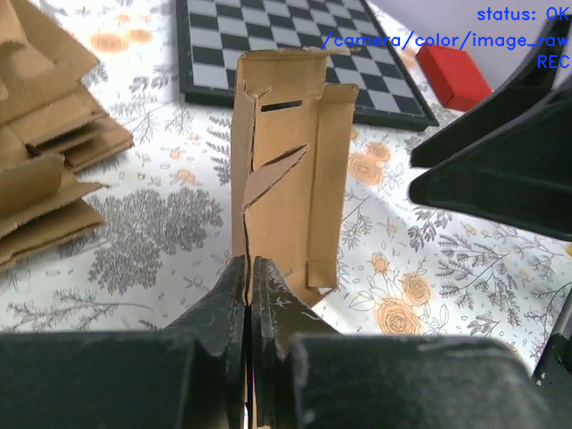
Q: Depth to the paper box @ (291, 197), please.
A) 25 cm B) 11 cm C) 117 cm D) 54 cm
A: A
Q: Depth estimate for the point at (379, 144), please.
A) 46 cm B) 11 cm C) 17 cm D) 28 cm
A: A
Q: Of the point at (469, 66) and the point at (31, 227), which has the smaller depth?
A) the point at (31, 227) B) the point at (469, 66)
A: A
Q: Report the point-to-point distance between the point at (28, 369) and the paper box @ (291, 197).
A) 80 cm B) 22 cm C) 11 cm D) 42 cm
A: B
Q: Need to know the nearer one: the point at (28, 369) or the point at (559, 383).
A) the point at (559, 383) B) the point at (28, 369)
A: B
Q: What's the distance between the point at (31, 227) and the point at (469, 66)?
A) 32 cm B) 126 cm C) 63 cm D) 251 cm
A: C
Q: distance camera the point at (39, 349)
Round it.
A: 3 cm
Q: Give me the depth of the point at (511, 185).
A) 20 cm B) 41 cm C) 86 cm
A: A
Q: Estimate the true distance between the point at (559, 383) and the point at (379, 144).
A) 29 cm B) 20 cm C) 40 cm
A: A
